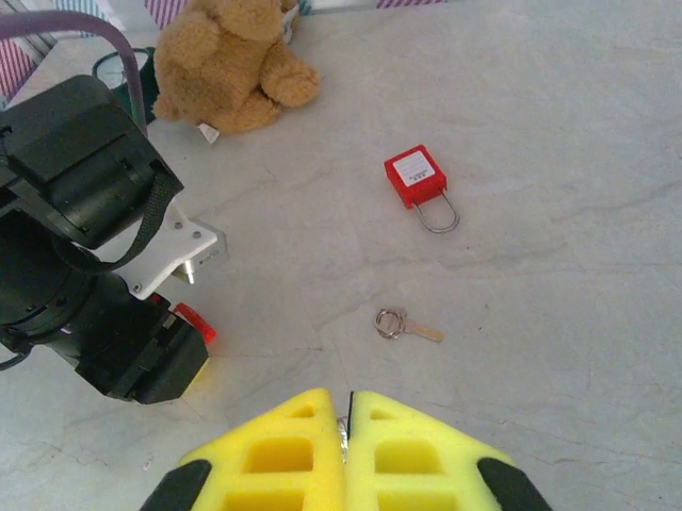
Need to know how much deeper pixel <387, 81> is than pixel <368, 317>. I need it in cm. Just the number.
11.9

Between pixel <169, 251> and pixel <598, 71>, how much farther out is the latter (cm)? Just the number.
9.2

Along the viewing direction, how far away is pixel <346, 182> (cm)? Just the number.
39.6

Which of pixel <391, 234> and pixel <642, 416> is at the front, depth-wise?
pixel <642, 416>

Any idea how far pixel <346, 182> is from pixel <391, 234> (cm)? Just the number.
7.5

